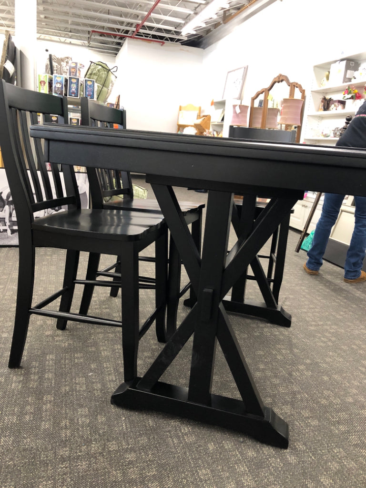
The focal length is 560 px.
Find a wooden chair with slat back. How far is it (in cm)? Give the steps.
Pixel: (127, 202)
Endpoints: (84, 97), (174, 329)
Apparent size = √((174 - 84)² + (329 - 97)²) = 249 px
Physical size ≈ 116.4 cm
Distance = focal length · physical size / apparent size = 560 · 116.4 / 249 = 261.8 cm
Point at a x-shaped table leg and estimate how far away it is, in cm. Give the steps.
Pixel: (211, 326)
Endpoints: (207, 421), (215, 191)
Apparent size = √((215 - 207)² + (421 - 191)²) = 230 px
Physical size ≈ 83.6 cm
Distance = focal length · physical size / apparent size = 560 · 83.6 / 230 = 203.5 cm
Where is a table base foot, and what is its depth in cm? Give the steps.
Pixel: (204, 412)
Endpoints: (116, 389), (288, 432)
Apparent size = √((288 - 116)² + (432 - 389)²) = 177 px
Physical size ≈ 65.2 cm
Distance = focal length · physical size / apparent size = 560 · 65.2 / 177 = 206.3 cm
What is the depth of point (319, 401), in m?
2.196
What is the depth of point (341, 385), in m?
2.288
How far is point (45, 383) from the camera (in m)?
2.171
